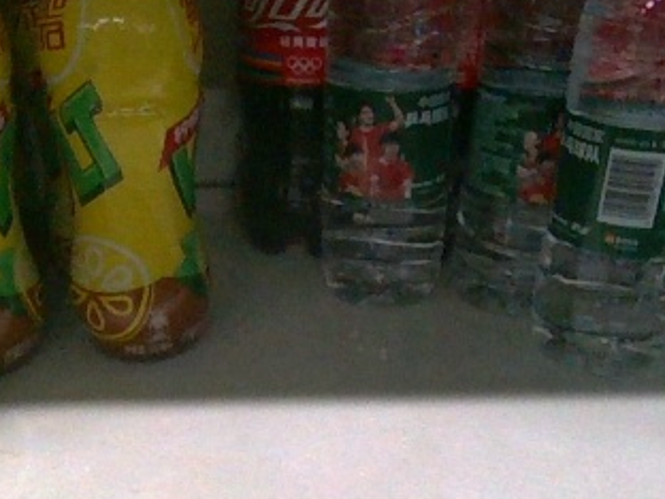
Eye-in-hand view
Let me know whether the surface at column 574, row 387 is farther from the camera than 20 cm.
yes
Give the depth of the surface at column 135, row 372 relative to the camera.
39.0 cm
From this vantage point, how far off is the surface at column 254, row 133?
49.1 cm
Along the camera's optical axis, how much farther is the surface at column 295, row 82 than the surface at column 508, row 483?
13.8 cm
From the camera's point of view, is the surface at column 271, row 99 more than 70 cm away?
no
depth from camera for the surface at column 280, row 340
42.5 cm
Work out how far the surface at column 135, row 372 is from the surface at column 295, row 82.
17.6 cm
